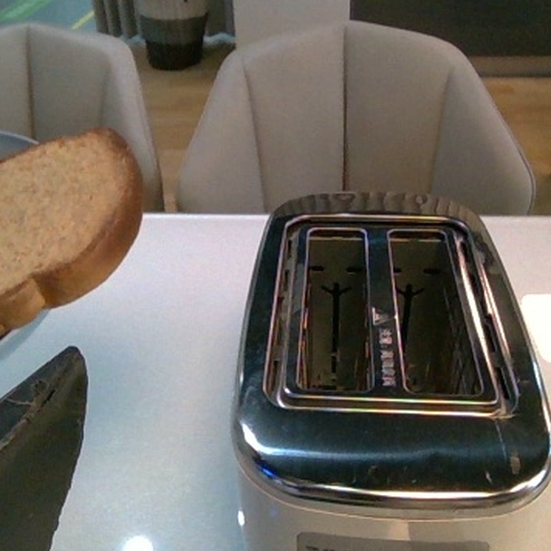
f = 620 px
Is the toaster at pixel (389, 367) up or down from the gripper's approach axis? The gripper should go down.
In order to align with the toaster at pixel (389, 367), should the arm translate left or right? Right, I think.
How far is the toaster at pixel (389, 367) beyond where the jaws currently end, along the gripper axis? 155 millimeters in the pointing direction.
